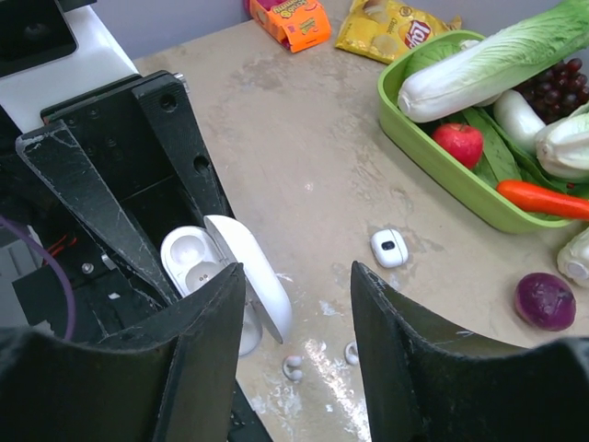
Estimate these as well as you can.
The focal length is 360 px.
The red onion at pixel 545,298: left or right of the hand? right
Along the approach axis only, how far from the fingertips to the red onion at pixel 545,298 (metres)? 0.138
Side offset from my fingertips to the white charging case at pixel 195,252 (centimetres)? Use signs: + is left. 4.6
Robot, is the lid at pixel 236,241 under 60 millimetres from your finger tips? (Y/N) Y
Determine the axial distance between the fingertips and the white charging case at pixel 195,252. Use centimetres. 1.3
